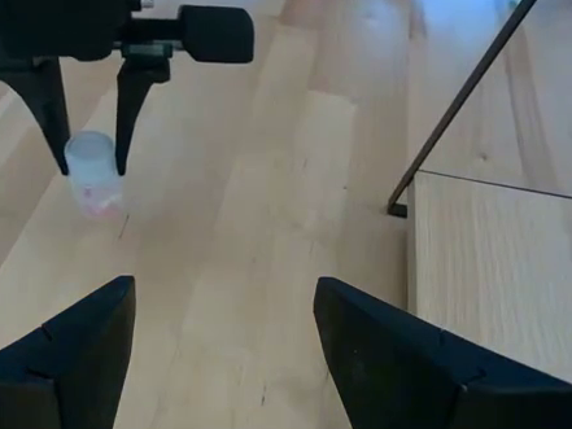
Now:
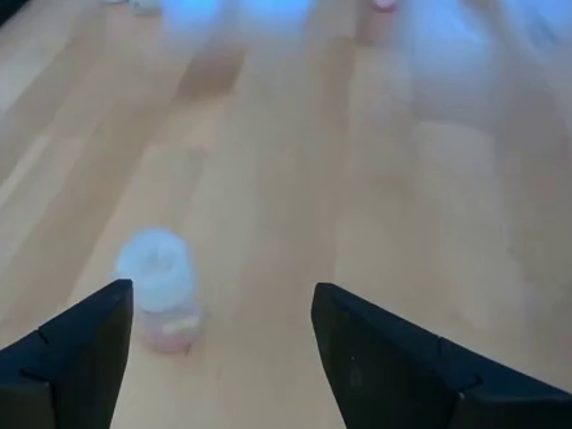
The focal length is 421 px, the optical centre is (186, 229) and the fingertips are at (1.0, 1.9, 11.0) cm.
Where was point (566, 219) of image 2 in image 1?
[385, 167]
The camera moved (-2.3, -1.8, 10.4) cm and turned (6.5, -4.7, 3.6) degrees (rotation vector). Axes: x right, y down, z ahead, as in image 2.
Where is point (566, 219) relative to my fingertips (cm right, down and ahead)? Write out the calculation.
In image 1: (385, 167)
Lens distortion: small
With the camera's turn undone = (385, 167) rotated by (-6.5, 4.7, -3.6) degrees = (423, 200)
Parallax in x = 423 − 566 = -143 px
Pixels from centre = 423 − 186 = 237 px
Depth = (focal length × move right − pixels from centre × move ahead) ÷ parallax = (421 × (-2.3) − 237 × 10.4) ÷ (-143) = (-968.3 − 2464.8) ÷ (-143) = -3433.1 ÷ (-143) = 24.0 cm
Right of the camera ≈ 21.9 cm
Down from the camera ≈ -0.6 cm
From the fingertips = (right, down, depth) − fingertips = (21.9, -0.6, 24.0) − (1.0, 1.9, 11.0) = (20.9, -2.5, 13.0) cm
Between the fingers? no
